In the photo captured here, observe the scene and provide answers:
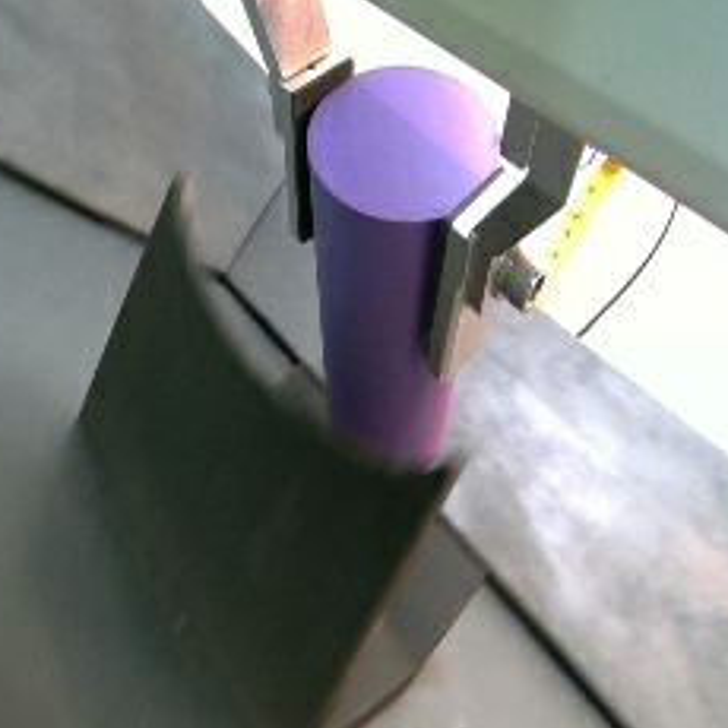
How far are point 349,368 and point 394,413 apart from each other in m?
0.017

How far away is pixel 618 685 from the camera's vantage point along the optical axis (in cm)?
28.1

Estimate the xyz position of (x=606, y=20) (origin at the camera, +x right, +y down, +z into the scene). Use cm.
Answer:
(3.1, -3.3, 6.4)

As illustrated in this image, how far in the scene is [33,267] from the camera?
238 millimetres

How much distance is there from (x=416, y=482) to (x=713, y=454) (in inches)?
14.33

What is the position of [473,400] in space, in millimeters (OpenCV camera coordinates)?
(85, 22, 390)

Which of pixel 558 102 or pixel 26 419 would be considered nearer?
pixel 558 102

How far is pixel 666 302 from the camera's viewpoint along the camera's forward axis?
0.533 meters

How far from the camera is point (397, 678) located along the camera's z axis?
0.553 feet

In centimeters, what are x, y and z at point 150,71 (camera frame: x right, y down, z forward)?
(-17.8, -18.3, 40.7)

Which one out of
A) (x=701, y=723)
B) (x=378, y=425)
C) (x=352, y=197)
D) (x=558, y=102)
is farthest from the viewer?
(x=701, y=723)

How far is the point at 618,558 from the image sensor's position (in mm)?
323

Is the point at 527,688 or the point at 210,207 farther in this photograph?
the point at 210,207

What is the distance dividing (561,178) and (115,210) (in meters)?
0.357

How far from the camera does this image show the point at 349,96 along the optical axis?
5.21 inches

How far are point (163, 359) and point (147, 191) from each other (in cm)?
28.1

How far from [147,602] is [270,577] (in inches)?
1.48

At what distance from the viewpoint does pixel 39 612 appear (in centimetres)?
11.0

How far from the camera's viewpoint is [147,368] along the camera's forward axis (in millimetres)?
158

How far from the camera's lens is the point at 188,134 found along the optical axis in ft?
1.429

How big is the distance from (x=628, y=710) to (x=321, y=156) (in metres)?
0.286

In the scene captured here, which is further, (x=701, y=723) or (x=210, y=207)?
(x=210, y=207)

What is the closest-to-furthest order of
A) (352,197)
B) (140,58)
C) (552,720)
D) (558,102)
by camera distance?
(558,102), (352,197), (552,720), (140,58)
